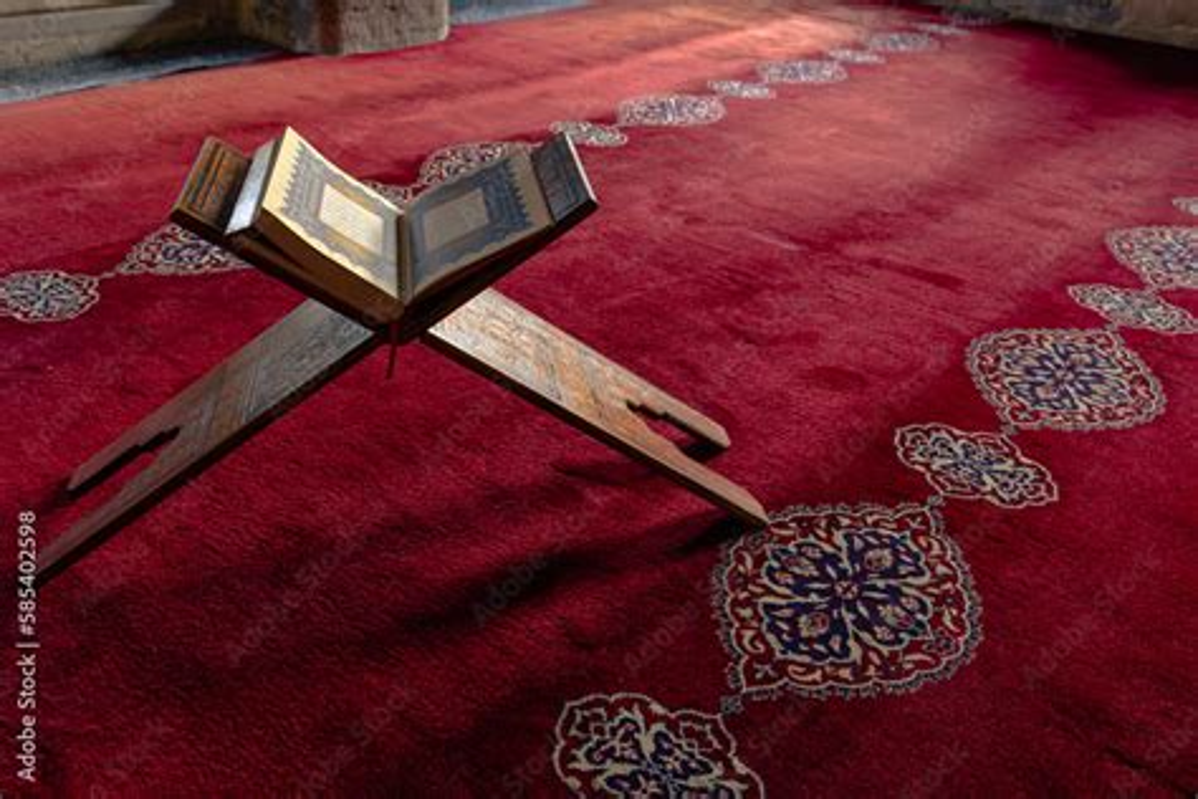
Input: From the camera, how far is the spot at pixel (8,587), in metres?
Output: Approximately 1.33 metres.
Input: From the camera, how far is the carved wooden leg seen at (585,393), in metres?
Output: Approximately 1.35 metres.
Input: From the camera, how far is the book page seen at (332,216), in metres?
Output: Approximately 1.25 metres.
Input: From the camera, how far is the wooden book stand, in metres?
Output: Approximately 1.25 metres.
Input: From the camera, how far is the spot at pixel (569,504), in metres?
Output: Approximately 1.48 metres.
